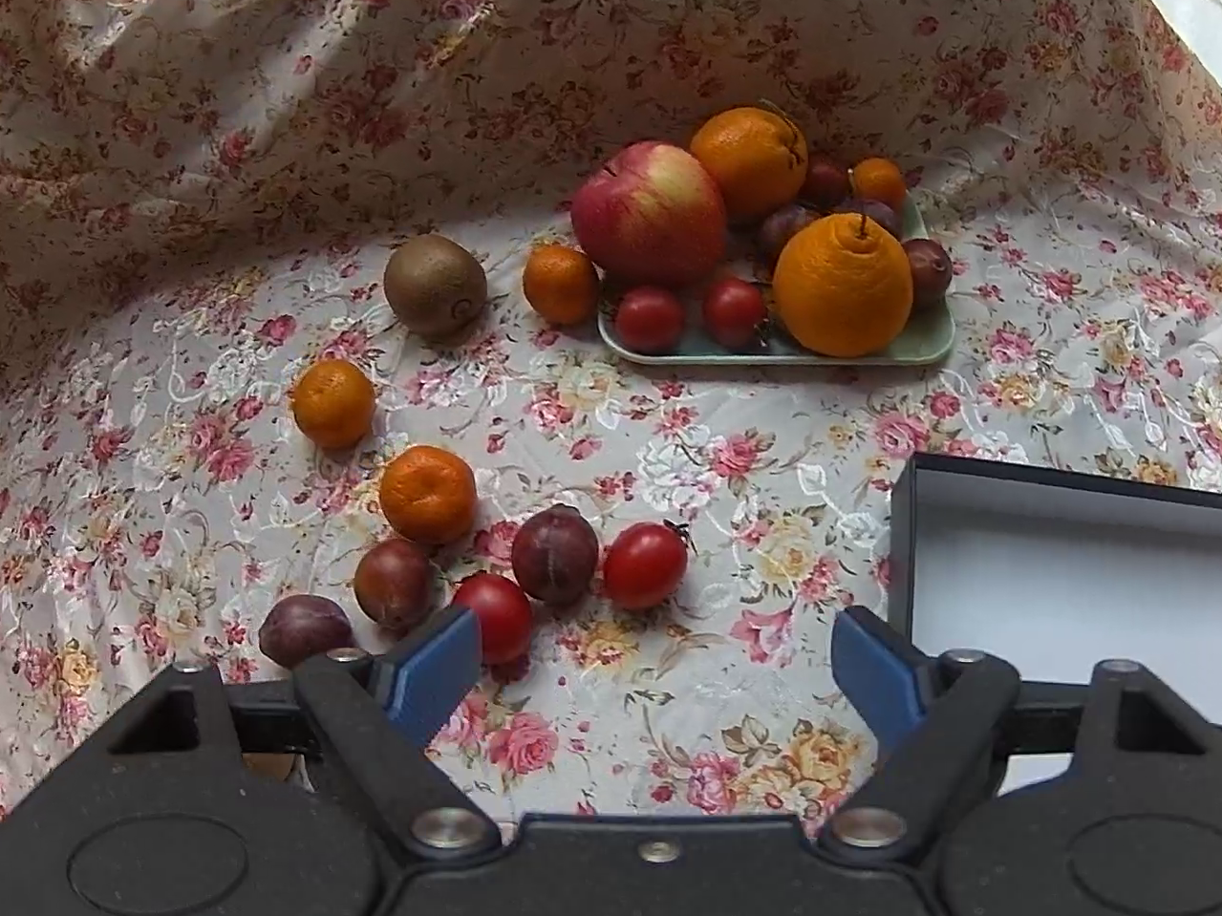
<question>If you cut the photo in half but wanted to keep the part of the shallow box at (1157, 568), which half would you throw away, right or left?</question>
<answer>Left</answer>
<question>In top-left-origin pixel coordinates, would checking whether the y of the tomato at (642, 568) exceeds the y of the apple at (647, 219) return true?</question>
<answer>Yes</answer>
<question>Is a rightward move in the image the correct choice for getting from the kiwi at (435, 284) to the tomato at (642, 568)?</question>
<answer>Yes</answer>
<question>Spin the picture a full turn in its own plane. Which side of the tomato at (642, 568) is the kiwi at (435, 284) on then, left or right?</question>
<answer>Left</answer>
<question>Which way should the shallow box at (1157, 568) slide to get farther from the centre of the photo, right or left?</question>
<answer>Right</answer>
